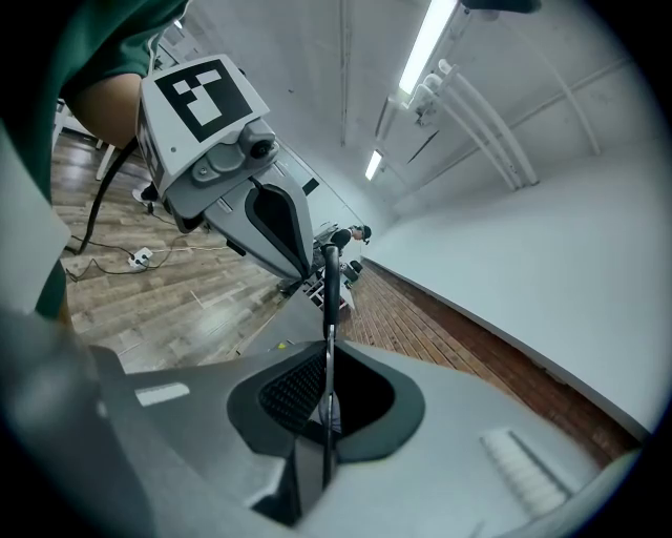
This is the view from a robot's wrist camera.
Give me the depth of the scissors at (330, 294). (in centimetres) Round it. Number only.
11
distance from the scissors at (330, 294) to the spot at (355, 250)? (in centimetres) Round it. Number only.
440
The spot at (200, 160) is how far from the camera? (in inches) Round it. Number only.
3
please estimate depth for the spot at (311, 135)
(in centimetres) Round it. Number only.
388
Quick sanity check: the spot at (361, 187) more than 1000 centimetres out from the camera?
no
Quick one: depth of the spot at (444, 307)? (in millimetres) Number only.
1016
